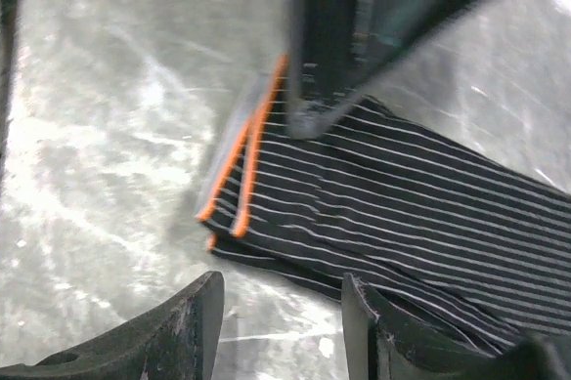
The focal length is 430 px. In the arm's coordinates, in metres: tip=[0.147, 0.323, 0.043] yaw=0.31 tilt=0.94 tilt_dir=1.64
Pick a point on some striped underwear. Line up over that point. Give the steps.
Striped underwear: at (373, 202)
Spot straight below the gripper: (260, 278)
Gap right in the picture ~ 0.051 m
Gap up in the picture ~ 0.034 m
Picture right, in the arm's axes = (cos(yaw), sin(yaw)) = (cos(0.31), sin(0.31)) = (0.952, 0.305)
Picture up, in the arm's axes = (-sin(yaw), cos(yaw)) = (-0.305, 0.952)
Move = gap right * picture right + gap up * picture up = 0.051 * (0.952, 0.305) + 0.034 * (-0.305, 0.952) = (0.038, 0.048) m
Target = tip + move = (0.147, 0.323) + (0.038, 0.048) = (0.185, 0.371) m
Length of the move = sqrt(0.038**2 + 0.048**2) = 0.061 m
Already lined up (within 0.02 m)? 0.061 >= 0.02, so no
